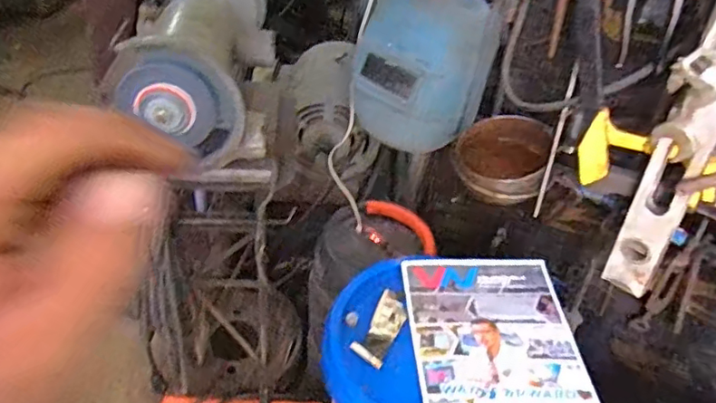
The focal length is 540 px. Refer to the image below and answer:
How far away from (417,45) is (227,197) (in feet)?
2.113

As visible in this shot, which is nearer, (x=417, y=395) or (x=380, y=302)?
(x=417, y=395)

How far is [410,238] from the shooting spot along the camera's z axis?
121.1cm

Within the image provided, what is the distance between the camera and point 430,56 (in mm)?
851

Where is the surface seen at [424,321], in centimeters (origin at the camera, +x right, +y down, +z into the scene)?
(9.2, 17.4, 82.4)

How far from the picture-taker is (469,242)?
117.7 cm

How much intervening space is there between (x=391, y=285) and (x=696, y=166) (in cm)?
41.9

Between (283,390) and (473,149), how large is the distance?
34.76 inches

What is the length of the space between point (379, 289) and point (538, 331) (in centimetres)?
22.7

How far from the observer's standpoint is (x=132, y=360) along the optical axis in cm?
162.5

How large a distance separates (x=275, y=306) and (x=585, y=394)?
91.4cm

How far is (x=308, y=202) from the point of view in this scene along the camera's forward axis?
1.469m

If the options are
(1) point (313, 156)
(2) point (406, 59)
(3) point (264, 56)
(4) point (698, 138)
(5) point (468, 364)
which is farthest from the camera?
(1) point (313, 156)

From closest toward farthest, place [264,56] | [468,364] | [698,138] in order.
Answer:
[698,138] → [468,364] → [264,56]

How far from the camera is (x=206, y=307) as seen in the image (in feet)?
4.869

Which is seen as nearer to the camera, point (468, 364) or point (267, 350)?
point (468, 364)

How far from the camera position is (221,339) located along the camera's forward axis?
5.072 feet

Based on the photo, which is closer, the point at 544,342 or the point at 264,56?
the point at 544,342

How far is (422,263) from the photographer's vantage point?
2.964ft

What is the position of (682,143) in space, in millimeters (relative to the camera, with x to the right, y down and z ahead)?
(375, -71, 705)

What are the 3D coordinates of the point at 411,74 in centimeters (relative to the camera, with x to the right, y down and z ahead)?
(8.0, -20.2, 87.5)

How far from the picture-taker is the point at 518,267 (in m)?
0.914

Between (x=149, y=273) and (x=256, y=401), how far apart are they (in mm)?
455
